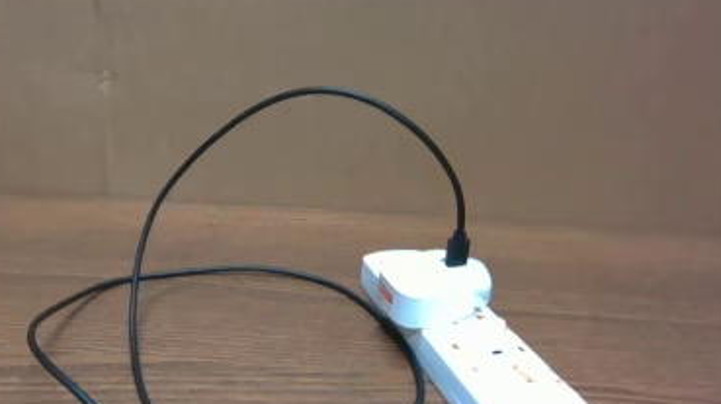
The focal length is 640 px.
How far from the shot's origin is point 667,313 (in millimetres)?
523

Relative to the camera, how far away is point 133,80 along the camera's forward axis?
1.888 ft

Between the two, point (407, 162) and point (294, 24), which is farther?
point (407, 162)

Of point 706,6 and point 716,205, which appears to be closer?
point 706,6

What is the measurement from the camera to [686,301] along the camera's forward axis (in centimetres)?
54.3

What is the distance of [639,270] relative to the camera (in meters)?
0.59

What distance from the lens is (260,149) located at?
611 millimetres

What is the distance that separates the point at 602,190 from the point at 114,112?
47.8 centimetres

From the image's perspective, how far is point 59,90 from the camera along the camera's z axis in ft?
1.87

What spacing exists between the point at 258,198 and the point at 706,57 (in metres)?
0.42

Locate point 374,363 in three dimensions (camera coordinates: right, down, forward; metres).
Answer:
(0.008, 0.106, 0.416)

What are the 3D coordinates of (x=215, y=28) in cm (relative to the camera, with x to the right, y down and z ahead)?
(-13.2, -15.7, 56.8)

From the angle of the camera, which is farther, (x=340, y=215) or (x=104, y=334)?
(x=340, y=215)

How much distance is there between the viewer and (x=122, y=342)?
40.1 centimetres

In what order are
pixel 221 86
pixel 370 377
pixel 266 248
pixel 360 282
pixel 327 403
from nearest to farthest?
pixel 327 403 < pixel 370 377 < pixel 360 282 < pixel 266 248 < pixel 221 86

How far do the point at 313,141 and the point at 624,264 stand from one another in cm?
29.6

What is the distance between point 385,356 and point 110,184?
34.5cm

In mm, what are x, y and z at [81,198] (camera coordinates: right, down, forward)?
(-279, -5, 601)

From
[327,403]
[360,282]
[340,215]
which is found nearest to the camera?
[327,403]

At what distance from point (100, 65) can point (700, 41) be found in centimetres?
53.7

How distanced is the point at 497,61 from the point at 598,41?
0.288 ft

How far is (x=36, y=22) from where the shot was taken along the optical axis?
21.55 inches

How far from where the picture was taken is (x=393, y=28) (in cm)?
58.5
